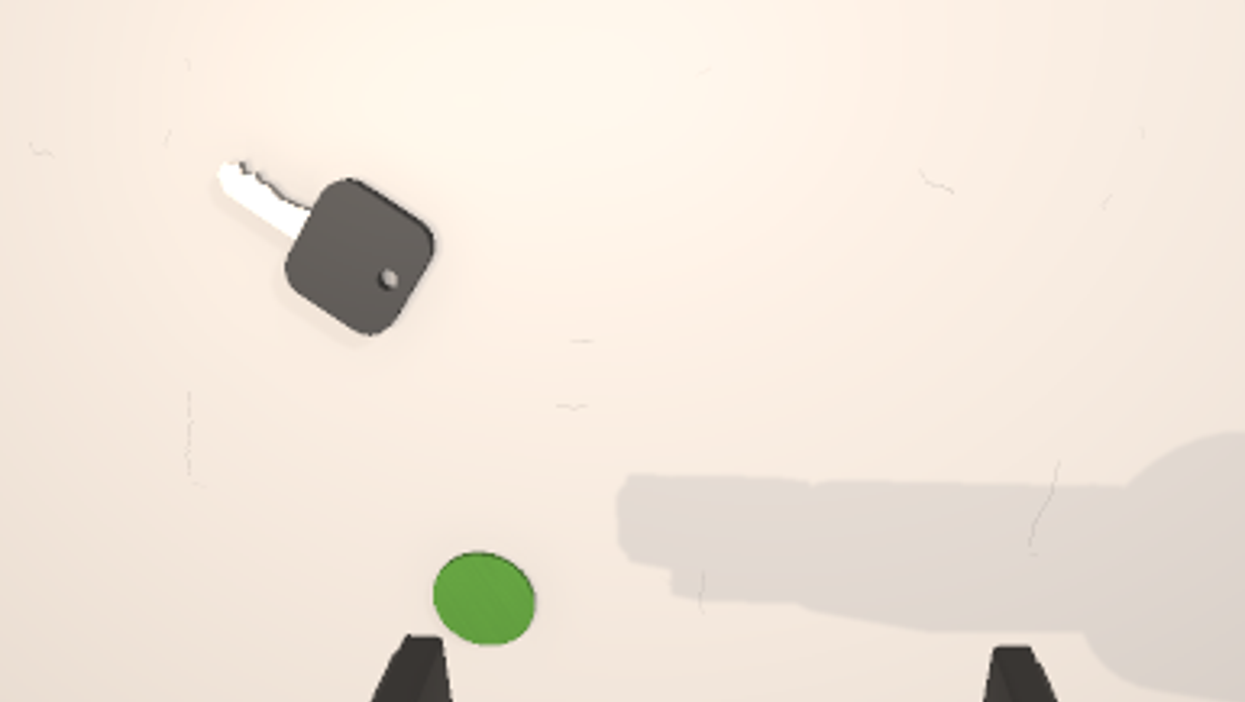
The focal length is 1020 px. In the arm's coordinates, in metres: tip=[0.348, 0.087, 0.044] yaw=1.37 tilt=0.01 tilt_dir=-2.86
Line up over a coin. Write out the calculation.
Coin: at (483, 600)
Where the gripper would land: (722, 506)
Error right in the image ~ -0.051 m
Error up in the image ~ -0.023 m
Image right, in the arm's axes = (cos(yaw), sin(yaw)) = (cos(1.37), sin(1.37)) = (0.199, 0.980)
Image up, in the arm's axes = (-sin(yaw), cos(yaw)) = (-0.980, 0.199)
Move = error right * image right + error up * image up = -0.051 * (0.199, 0.980) + (-0.023) * (-0.980, 0.199) = (0.012, -0.055) m
Goal = tip + move = (0.348, 0.087) + (0.012, -0.055) = (0.360, 0.032) m
Length of the move = sqrt(0.012**2 + (-0.055)**2) = 0.056 m
Lined up already (within 0.02 m)? 0.056 >= 0.02, so no
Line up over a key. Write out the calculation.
Key: at (344, 247)
Where the gripper would land: (722, 506)
Error right in the image ~ -0.072 m
Error up in the image ~ 0.054 m
Image right, in the arm's axes = (cos(yaw), sin(yaw)) = (cos(1.37), sin(1.37)) = (0.199, 0.980)
Image up, in the arm's axes = (-sin(yaw), cos(yaw)) = (-0.980, 0.199)
Move = error right * image right + error up * image up = -0.072 * (0.199, 0.980) + 0.054 * (-0.980, 0.199) = (-0.067, -0.060) m
Goal = tip + move = (0.348, 0.087) + (-0.067, -0.060) = (0.281, 0.027) m
Length of the move = sqrt((-0.067)**2 + (-0.060)**2) = 0.090 m
Lined up already (within 0.02 m)? 0.090 >= 0.02, so no
